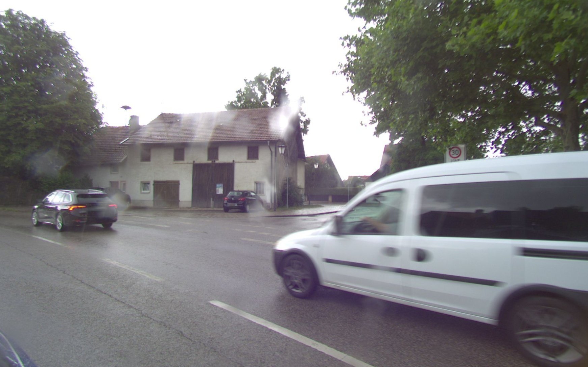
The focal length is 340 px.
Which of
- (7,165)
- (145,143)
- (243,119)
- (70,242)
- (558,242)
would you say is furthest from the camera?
(243,119)

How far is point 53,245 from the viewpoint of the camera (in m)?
8.88

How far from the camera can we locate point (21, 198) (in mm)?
25208

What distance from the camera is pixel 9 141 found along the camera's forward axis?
75.8 ft

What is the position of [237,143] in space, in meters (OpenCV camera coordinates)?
(-4.35, -3.01, 25.73)

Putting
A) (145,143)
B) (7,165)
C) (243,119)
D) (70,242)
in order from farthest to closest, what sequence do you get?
(243,119)
(145,143)
(7,165)
(70,242)

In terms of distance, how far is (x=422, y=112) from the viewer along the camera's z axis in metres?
12.1

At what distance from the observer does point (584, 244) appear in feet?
8.86

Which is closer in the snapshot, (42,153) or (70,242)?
(70,242)

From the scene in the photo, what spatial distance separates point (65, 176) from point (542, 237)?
96.1ft

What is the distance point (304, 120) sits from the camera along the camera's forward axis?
40947mm

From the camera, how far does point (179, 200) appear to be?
27.6 meters

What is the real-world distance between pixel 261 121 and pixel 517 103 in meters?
21.7

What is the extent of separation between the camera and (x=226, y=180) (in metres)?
26.8

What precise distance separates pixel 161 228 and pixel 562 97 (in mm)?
14814

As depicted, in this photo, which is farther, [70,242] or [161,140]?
[161,140]

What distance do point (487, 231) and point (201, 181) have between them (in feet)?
84.8

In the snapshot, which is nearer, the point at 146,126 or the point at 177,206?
the point at 177,206

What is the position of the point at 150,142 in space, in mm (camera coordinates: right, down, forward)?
(-12047, -3346, 27747)

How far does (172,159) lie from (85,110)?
7.30 m

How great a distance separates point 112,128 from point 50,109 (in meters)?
11.7

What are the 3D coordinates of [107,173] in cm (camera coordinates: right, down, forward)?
(-1642, -88, 2897)

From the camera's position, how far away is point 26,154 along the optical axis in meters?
22.7
